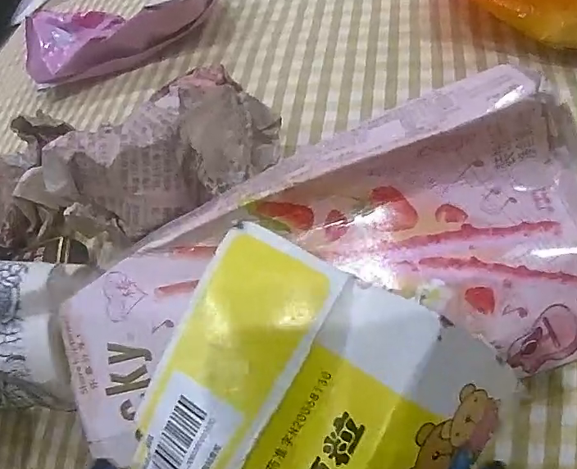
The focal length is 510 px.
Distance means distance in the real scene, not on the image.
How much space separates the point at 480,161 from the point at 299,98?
11.9 centimetres

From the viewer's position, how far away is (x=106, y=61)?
27.4 centimetres

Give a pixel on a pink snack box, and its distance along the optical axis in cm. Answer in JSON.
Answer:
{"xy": [420, 243], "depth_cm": 12.7}

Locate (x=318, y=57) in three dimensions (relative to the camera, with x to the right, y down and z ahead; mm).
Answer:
(14, -88, 238)

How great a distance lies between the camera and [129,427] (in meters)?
0.131

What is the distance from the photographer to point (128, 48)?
0.880 feet

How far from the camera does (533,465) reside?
0.403 feet

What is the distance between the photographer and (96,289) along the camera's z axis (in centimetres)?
14.4

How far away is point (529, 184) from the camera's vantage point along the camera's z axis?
0.404 feet

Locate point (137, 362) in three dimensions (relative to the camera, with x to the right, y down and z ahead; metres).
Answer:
(-0.043, 0.035, 0.133)

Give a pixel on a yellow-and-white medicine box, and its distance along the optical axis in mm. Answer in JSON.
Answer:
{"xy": [297, 465], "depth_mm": 88}

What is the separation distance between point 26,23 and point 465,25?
26.7 centimetres

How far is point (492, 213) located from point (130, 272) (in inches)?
4.00

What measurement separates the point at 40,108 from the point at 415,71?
0.776 ft

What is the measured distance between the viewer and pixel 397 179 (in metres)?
0.127

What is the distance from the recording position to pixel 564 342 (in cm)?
12.5

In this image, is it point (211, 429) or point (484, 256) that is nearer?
point (211, 429)

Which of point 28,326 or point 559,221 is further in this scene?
point 28,326

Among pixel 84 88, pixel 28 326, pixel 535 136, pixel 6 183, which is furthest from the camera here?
pixel 84 88
